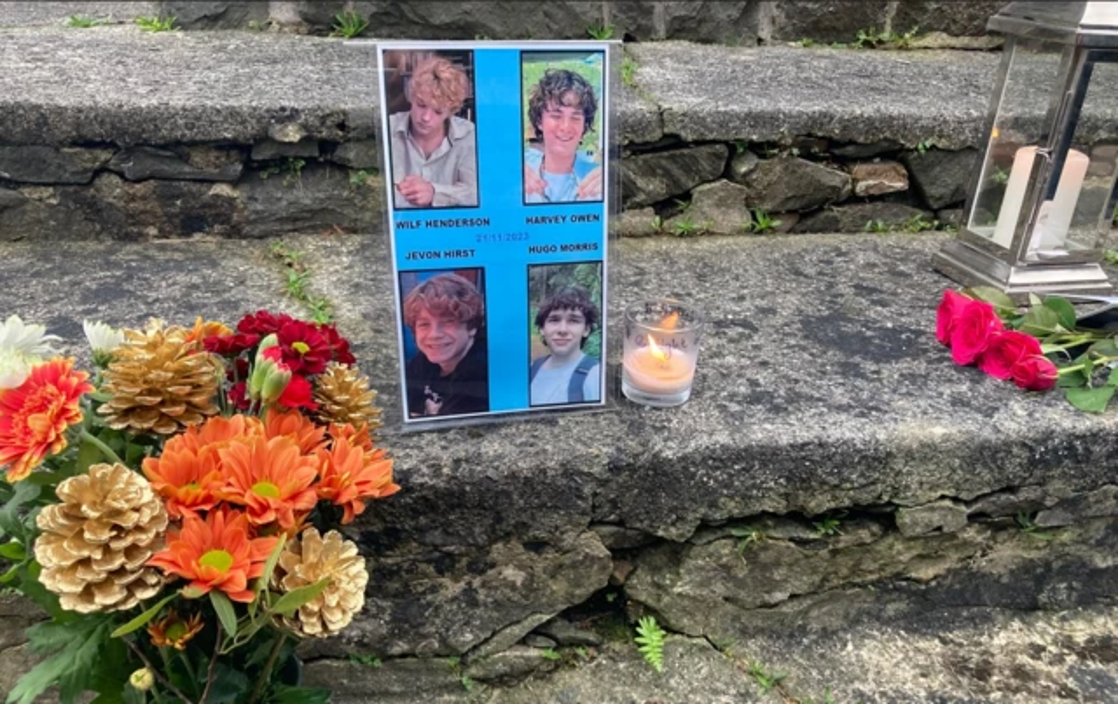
* **sensor-to-clear glass candle holder distance:** 105.3 cm.
* **range the white candle at (1048, 208) to the clear glass candle holder at (661, 352):** 46.8 cm.
* **the gold painted pine cone at (102, 540) depth:** 73.1 cm.
